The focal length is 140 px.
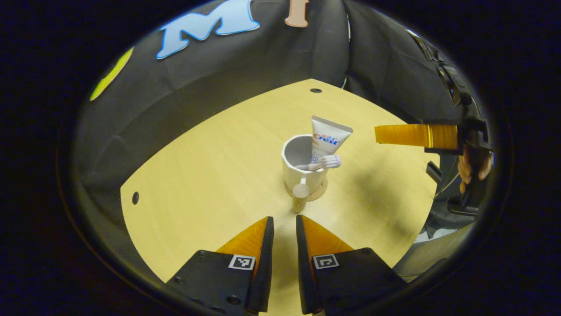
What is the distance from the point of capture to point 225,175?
0.337 metres

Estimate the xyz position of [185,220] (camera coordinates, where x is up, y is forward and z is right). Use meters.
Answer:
(-0.174, 0.269, -0.248)

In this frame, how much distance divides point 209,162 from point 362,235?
443 mm

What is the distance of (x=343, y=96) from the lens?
529mm

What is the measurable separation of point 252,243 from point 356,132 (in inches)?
17.68

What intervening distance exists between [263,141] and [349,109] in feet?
1.233

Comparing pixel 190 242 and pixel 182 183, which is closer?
pixel 190 242

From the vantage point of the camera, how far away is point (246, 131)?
1.392ft

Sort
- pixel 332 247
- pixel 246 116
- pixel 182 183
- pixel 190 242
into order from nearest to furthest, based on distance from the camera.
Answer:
pixel 332 247 → pixel 190 242 → pixel 182 183 → pixel 246 116

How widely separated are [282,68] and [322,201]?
60.9cm

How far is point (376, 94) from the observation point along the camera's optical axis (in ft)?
1.951

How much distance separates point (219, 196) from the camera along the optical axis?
12.03 inches

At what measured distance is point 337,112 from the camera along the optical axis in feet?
1.524

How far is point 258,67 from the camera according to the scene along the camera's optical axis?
0.435 metres

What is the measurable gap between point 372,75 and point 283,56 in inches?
18.33

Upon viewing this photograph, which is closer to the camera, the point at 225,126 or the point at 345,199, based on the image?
the point at 345,199

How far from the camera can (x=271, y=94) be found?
0.554 m

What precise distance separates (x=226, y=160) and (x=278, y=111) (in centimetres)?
26.6

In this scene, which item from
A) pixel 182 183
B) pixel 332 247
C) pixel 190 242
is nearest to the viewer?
pixel 332 247

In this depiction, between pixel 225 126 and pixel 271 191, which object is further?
pixel 225 126

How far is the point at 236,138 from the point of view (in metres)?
0.411

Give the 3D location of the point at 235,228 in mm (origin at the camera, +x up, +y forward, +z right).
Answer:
(-163, 255, -97)

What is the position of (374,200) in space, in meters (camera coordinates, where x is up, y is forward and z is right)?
(-0.105, 0.266, 0.219)
